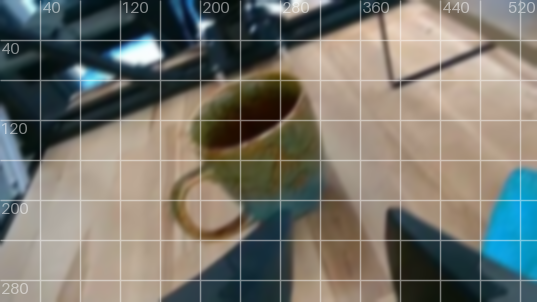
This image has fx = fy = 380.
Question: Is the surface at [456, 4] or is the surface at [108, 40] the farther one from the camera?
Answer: the surface at [108, 40]

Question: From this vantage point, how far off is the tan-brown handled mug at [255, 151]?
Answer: around 279 millimetres

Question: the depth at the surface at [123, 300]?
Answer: around 363 millimetres

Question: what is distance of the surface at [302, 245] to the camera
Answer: around 336 millimetres

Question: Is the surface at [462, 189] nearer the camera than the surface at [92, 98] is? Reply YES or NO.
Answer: YES

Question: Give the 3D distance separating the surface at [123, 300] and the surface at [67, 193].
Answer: around 241 millimetres

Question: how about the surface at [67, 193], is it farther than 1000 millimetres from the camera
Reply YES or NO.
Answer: NO

